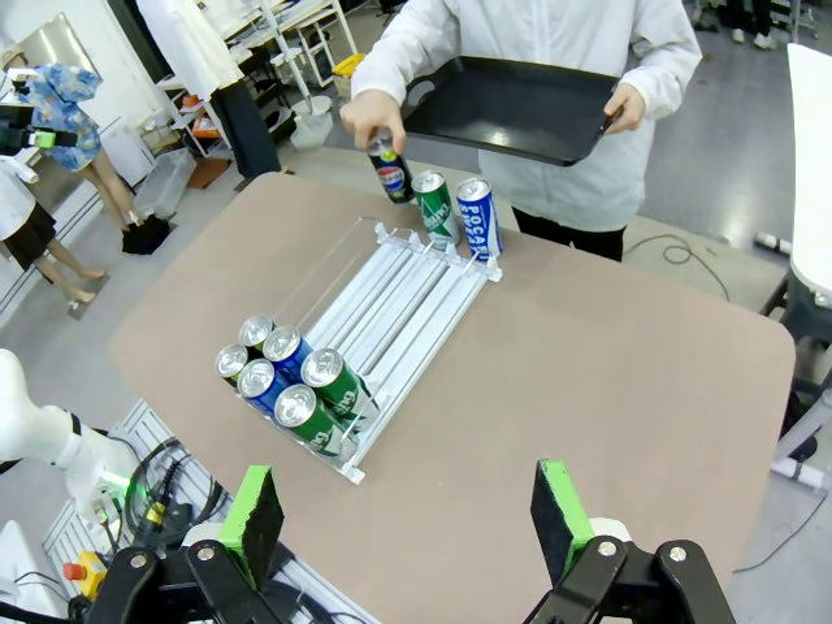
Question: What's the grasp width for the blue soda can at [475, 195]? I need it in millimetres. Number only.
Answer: 49

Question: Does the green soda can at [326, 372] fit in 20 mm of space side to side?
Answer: no

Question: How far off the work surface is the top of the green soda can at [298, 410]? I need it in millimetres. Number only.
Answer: 146

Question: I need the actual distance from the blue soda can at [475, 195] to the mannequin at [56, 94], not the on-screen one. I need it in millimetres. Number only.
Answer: 2615

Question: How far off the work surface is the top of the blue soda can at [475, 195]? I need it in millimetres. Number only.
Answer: 127

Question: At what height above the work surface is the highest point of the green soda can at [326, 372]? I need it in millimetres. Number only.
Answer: 145

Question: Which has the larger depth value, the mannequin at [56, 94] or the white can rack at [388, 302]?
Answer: mannequin

